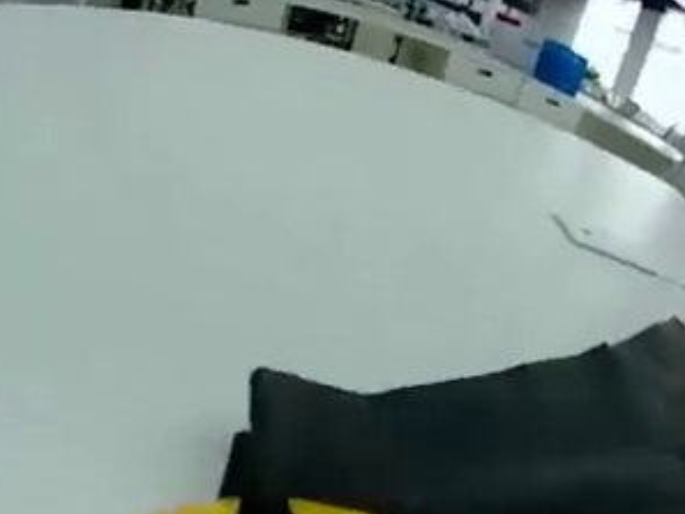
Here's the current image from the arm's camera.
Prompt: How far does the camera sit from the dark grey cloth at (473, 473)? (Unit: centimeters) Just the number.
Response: 16.1

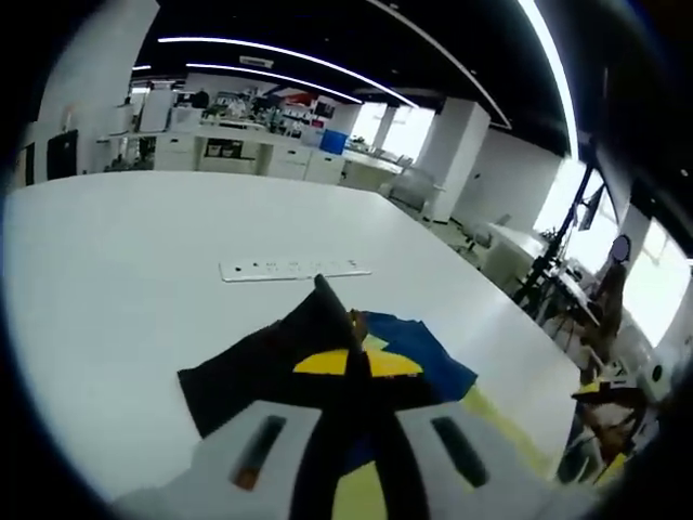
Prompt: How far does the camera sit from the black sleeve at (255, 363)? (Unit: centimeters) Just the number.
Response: 21.5

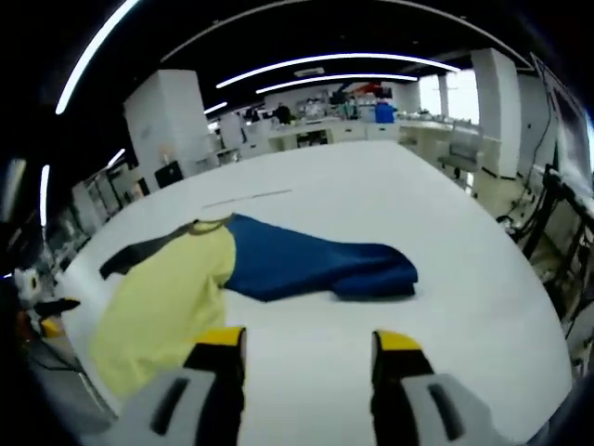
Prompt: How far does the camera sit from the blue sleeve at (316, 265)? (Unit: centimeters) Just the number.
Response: 24.9

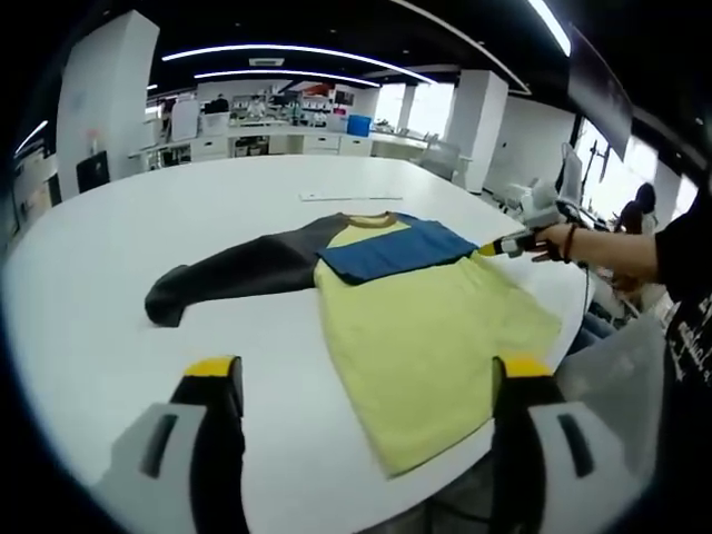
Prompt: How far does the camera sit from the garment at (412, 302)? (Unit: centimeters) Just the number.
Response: 31.0

